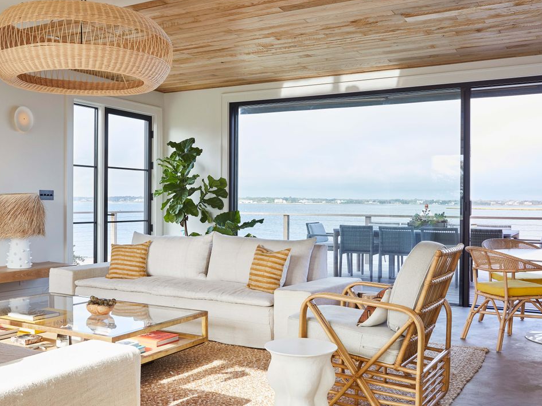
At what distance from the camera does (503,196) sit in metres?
9.39

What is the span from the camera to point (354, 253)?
260 inches

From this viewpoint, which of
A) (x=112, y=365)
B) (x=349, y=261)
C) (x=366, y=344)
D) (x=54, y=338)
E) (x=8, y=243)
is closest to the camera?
(x=112, y=365)

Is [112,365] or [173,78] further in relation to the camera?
[173,78]

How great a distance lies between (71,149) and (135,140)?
4.09ft

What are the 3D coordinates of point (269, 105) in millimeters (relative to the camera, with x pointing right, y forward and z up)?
(-17, 7147, 1219)

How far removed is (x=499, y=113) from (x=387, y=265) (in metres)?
3.62

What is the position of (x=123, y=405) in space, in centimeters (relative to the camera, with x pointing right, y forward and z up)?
(-59, 226, -81)

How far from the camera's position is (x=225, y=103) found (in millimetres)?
7349

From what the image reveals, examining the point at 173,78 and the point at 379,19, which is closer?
the point at 379,19

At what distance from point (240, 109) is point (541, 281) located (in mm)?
4049

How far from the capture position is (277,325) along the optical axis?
163 inches

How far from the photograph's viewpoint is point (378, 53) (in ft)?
18.6

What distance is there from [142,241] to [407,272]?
10.5 ft

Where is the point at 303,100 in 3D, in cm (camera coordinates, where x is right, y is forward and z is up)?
(38, 691, 123)

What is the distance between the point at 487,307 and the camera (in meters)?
6.30

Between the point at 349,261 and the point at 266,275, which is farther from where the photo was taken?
the point at 349,261

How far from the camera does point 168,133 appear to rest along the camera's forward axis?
25.3 ft

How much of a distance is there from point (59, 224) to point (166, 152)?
2.10 m

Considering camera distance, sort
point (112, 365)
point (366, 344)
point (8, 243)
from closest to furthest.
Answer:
point (112, 365)
point (366, 344)
point (8, 243)

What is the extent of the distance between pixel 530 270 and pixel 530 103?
15.3 feet

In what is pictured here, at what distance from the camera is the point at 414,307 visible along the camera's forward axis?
2.85 meters

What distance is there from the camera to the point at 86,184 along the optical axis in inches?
257
